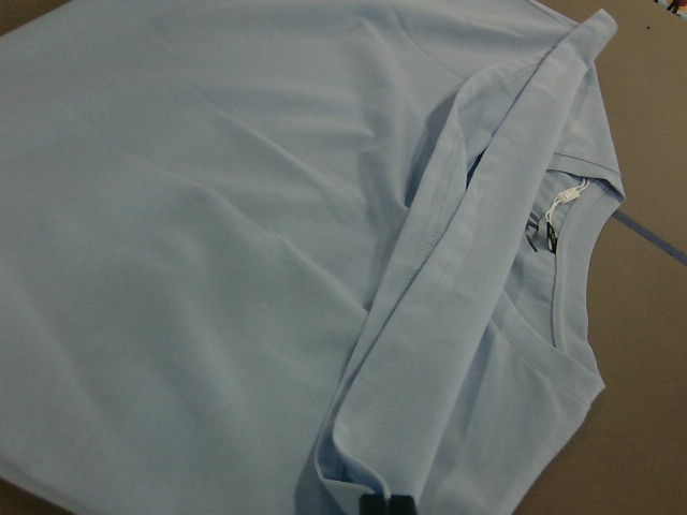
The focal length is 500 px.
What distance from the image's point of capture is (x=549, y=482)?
230 millimetres

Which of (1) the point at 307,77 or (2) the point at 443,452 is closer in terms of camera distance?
(2) the point at 443,452

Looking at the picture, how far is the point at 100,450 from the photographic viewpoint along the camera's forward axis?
0.588 feet

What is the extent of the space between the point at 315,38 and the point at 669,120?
0.335 metres

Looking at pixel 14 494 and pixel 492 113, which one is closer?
pixel 14 494

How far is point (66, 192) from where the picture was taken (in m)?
0.227

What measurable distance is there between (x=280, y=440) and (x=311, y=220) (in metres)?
0.113

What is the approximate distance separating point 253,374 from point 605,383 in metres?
0.192

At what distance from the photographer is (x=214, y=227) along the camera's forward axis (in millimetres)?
242

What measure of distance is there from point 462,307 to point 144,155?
7.08 inches

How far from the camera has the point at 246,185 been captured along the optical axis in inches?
10.30

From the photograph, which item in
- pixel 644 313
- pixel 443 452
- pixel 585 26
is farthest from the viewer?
pixel 585 26

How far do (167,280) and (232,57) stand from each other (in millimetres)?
160

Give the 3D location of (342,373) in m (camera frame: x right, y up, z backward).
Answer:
(-0.001, -0.054, -0.225)

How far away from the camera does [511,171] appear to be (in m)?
0.332

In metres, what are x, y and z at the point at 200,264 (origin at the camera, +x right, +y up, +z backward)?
(-0.067, -0.004, -0.230)

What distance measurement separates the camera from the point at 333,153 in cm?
29.3

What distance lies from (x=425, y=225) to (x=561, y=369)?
0.105 meters

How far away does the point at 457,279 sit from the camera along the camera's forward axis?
0.878 ft

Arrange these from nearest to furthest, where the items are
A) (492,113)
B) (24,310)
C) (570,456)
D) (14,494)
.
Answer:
(14,494)
(24,310)
(570,456)
(492,113)

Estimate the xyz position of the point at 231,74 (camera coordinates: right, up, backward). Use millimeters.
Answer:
(-69, 110, -301)

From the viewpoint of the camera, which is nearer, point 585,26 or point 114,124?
point 114,124

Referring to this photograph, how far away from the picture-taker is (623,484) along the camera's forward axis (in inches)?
9.52
